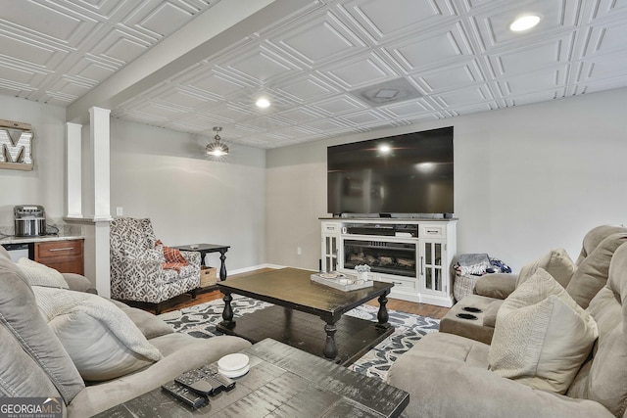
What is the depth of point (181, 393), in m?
0.963
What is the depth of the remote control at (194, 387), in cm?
99.1
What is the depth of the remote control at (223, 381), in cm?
102.9
